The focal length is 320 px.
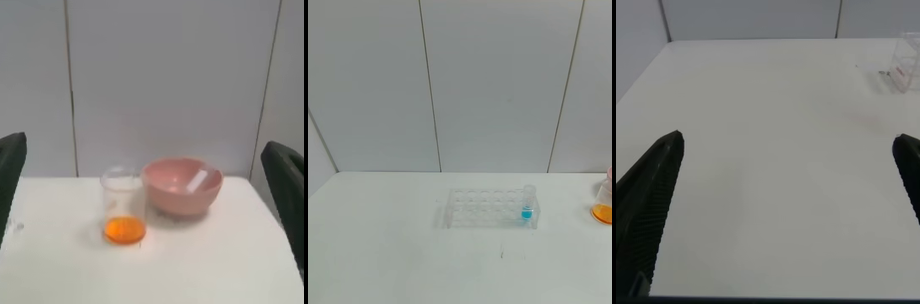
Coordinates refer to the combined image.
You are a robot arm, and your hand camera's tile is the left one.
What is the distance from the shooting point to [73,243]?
52.3 cm

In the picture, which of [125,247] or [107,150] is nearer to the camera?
[125,247]

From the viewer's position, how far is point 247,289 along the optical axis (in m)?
0.459

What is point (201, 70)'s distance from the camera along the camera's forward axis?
663 millimetres

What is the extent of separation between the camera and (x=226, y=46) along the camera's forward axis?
650 millimetres

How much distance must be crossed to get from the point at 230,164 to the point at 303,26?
1.002 feet

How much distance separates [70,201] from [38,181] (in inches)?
4.59

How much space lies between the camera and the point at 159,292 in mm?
445

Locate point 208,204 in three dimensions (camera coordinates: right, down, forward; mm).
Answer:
(97, 92, 573)

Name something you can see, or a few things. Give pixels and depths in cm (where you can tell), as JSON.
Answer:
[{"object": "pale tube", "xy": [198, 181], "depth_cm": 64.8}, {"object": "beaker", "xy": [122, 206]}]

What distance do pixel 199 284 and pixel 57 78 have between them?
0.461 metres

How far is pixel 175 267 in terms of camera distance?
1.602 feet

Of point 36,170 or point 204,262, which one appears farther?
point 36,170

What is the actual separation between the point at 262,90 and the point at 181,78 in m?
0.169

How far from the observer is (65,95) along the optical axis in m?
0.656

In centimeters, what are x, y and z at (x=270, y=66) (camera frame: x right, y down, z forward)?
(23.2, -16.9, 67.3)

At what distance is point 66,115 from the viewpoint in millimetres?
672
